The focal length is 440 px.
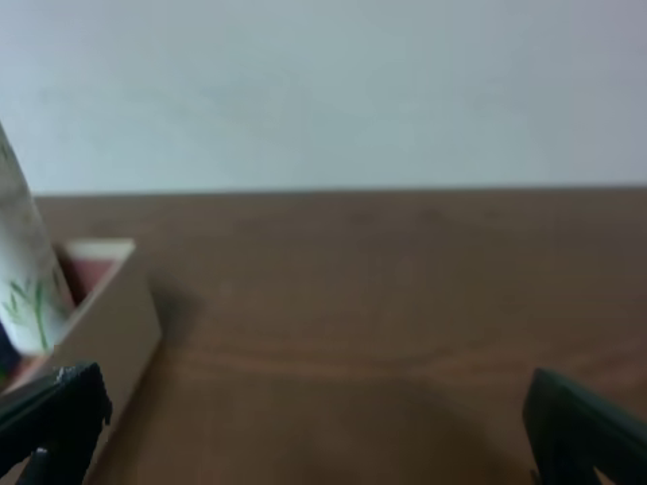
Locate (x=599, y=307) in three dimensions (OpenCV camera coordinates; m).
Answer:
(0.239, 0.057, 0.386)

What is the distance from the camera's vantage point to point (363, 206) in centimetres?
57.7

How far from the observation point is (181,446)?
28.0 centimetres

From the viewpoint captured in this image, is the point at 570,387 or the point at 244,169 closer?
the point at 570,387

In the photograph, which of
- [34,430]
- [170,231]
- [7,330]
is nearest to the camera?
[34,430]

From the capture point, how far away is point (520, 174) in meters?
0.593

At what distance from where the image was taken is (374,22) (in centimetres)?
50.7

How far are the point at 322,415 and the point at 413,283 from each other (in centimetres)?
17.4

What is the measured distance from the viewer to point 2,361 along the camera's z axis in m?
0.324

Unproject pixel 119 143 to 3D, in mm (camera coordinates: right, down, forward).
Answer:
(-289, -140, 605)

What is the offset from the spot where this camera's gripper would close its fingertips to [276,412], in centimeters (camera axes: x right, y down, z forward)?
(-2.9, 8.3, 20.6)

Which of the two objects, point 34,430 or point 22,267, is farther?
point 22,267

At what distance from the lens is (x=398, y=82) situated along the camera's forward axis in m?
0.540

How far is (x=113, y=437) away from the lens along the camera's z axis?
28.7 cm

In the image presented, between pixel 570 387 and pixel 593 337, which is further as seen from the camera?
pixel 593 337

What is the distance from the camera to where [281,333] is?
1.215 ft

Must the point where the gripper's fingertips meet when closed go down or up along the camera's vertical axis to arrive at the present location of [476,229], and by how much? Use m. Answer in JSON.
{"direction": "up", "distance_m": 0.049}

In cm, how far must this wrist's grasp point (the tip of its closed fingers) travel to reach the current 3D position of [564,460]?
5.1

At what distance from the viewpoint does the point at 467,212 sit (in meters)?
0.555

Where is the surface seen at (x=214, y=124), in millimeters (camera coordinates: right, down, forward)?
(-146, -159, 583)

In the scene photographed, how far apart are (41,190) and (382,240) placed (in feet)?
1.736

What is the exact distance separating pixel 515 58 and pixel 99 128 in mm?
548

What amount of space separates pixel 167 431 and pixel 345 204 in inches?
14.65

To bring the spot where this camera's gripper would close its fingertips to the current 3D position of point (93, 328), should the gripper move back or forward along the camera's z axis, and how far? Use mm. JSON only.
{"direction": "forward", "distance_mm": 170}

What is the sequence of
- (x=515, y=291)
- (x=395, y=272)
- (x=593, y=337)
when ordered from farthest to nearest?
(x=395, y=272) → (x=515, y=291) → (x=593, y=337)

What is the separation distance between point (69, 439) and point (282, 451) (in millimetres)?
215

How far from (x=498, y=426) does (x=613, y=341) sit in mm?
137
